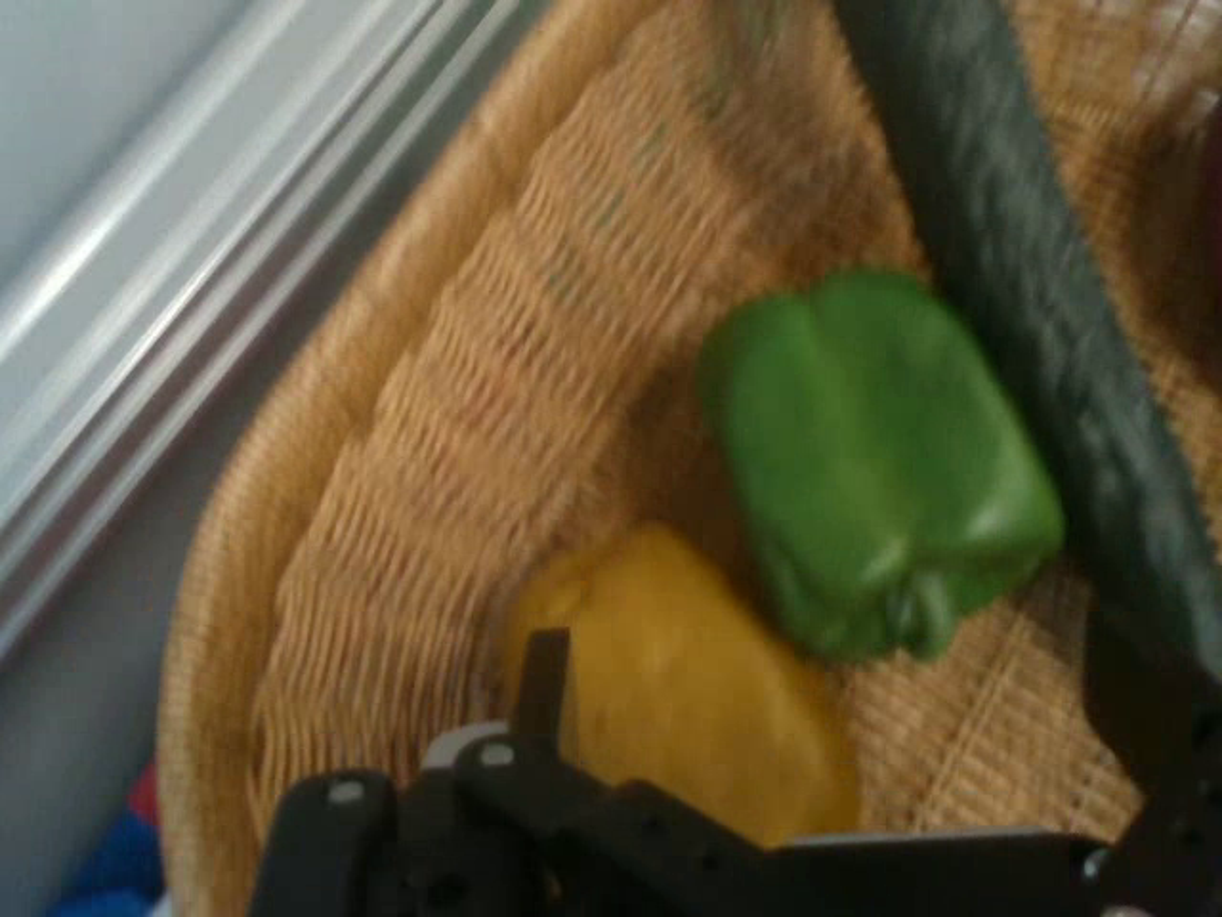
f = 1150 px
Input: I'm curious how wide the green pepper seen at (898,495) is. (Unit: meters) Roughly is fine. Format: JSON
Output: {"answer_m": 0.06}
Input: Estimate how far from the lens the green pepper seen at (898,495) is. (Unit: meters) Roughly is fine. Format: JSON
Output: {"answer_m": 0.23}
